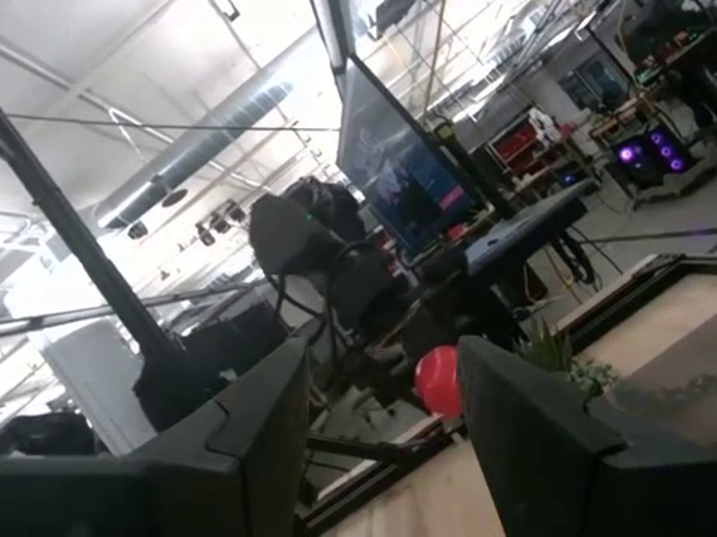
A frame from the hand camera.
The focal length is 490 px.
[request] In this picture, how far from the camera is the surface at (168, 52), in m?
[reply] 3.10 m
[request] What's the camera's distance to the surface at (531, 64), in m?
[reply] 4.75 m
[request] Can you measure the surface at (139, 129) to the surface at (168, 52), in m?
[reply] 0.65 m
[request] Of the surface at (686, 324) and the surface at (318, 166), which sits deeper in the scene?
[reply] the surface at (318, 166)
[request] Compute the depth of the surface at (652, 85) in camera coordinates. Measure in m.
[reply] 4.23 m
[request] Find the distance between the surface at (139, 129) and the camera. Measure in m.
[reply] 3.48 m
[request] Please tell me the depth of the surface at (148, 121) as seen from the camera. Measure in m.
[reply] 3.49 m
